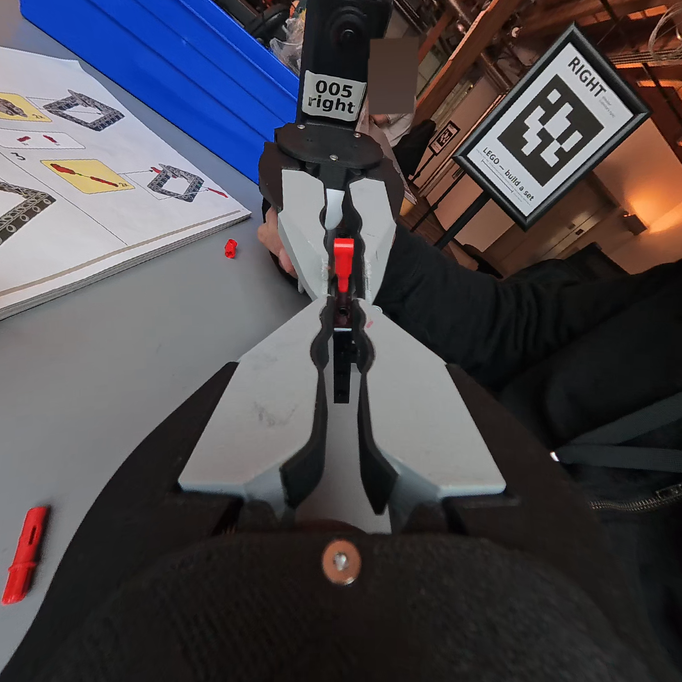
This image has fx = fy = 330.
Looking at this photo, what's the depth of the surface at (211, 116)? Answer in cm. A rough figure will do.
35 cm

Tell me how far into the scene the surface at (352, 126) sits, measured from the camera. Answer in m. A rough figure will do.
0.24 m

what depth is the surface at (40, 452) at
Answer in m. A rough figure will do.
0.12 m

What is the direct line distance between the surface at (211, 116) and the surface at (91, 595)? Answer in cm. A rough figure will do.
42 cm

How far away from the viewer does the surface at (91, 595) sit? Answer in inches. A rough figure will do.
2 in

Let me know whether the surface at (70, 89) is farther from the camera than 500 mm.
no

